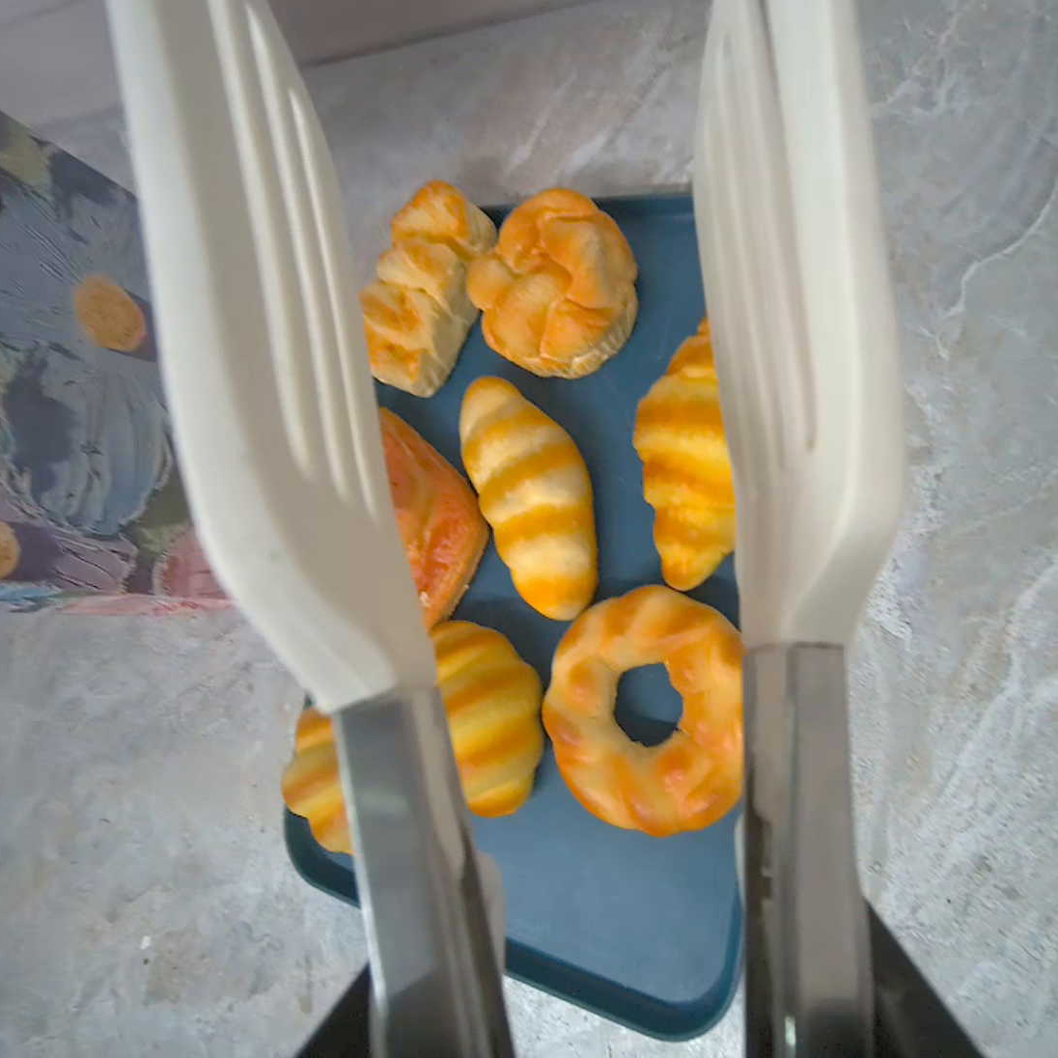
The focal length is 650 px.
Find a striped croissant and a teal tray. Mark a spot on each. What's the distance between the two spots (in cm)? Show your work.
Striped croissant: pixel (525, 468), depth: about 32.2 cm
Teal tray: pixel (622, 903), depth: about 31.5 cm
Difference across the image: about 20.2 cm
Depth difference = 32.2 - 31.5 = 0.7 cm
Distance = sqrt(difference across the image^2 + depth difference^2) = sqrt(20.2^2 + 0.7^2) = 20.2 cm
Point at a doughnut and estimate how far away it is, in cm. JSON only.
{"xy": [660, 790], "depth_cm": 28.9}
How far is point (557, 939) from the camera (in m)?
0.323
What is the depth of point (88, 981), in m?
0.433
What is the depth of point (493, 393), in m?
0.345
